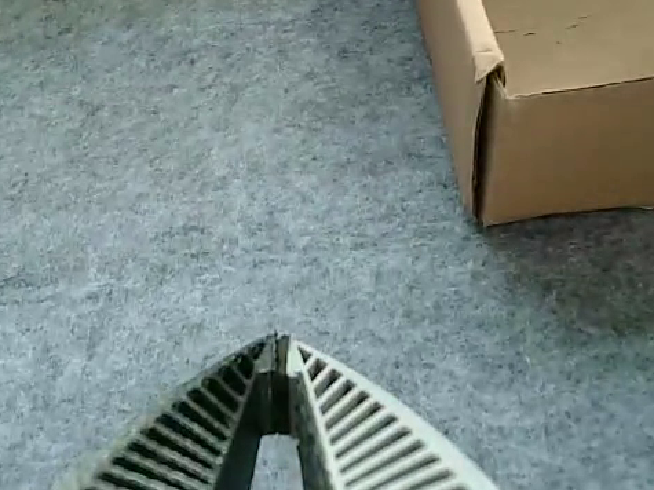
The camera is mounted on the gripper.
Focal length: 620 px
Q: In this picture, how far from the camera is the spot at <605, 66> in inches? Number only.
A: 8.5
Q: what's the gap in depth from the spot at <532, 487> to the spot at <382, 36>
Answer in inches. Number only.
A: 3.6
Q: What distance separates the spot at <233, 410> from the camera in inches? Number only.
A: 4.2
Q: Judge whether the spot at <260, 358> lies more than 11 in away from the camera. (yes/no)
A: no
